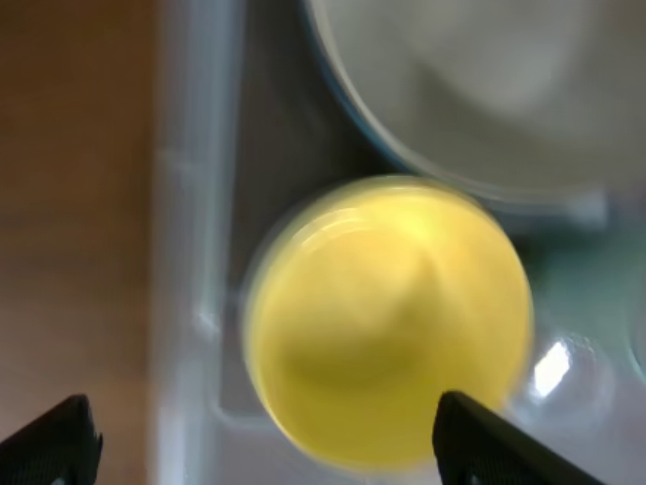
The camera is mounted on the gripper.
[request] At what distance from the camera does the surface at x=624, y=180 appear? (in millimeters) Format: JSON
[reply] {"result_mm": 213}
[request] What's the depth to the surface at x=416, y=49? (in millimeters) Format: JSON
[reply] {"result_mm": 230}
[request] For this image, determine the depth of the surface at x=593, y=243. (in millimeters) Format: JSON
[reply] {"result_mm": 226}
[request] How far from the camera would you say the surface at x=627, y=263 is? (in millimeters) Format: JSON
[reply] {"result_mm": 201}
